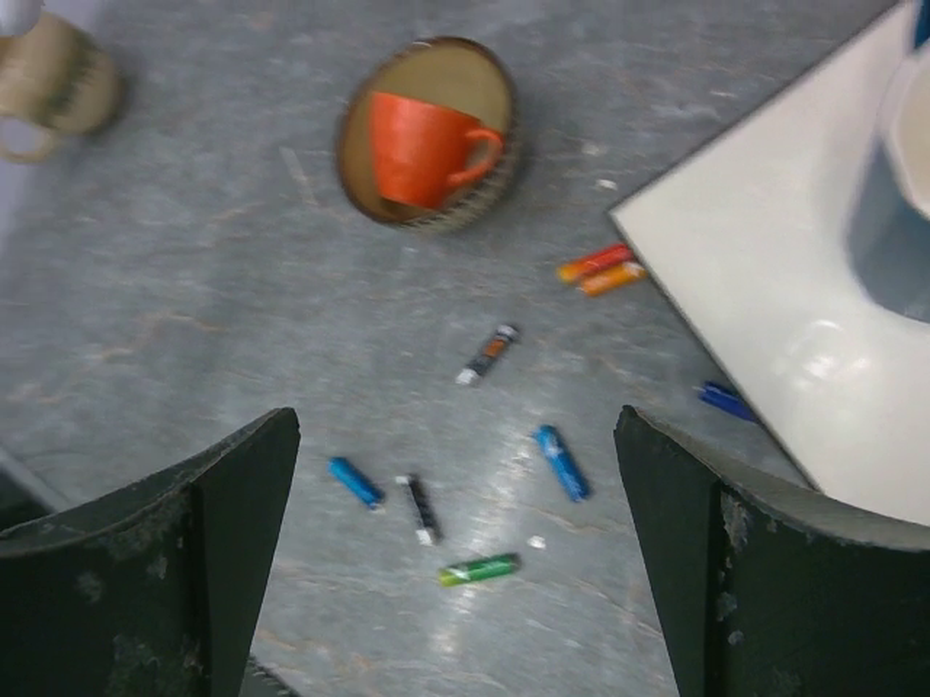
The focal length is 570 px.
Is the fingertip distance to the blue battery seen at <560, 458> shorter than 30 centimetres? Answer: Yes
gripper has to go right for the green battery seen at <502, 565>? Answer: Yes
